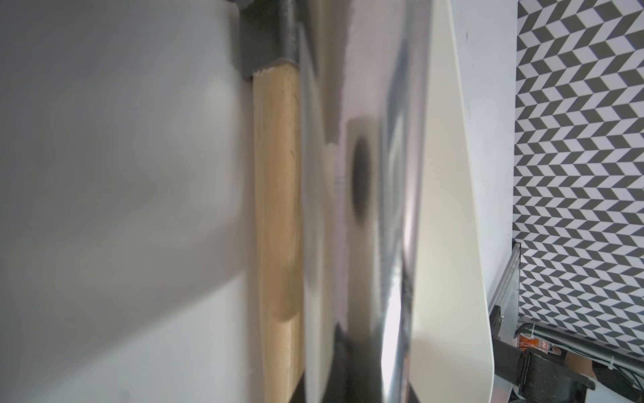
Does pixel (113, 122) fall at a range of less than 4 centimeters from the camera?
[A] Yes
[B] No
[B]
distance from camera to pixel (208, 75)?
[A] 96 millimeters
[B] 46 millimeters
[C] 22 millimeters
[A]
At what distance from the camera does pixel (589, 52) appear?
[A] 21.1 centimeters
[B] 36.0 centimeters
[B]
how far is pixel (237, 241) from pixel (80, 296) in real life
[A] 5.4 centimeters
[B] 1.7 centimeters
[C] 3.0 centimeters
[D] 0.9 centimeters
[A]
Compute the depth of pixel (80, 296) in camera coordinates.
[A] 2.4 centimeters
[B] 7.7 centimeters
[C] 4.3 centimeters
[B]
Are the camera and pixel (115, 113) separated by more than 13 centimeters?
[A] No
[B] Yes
[A]
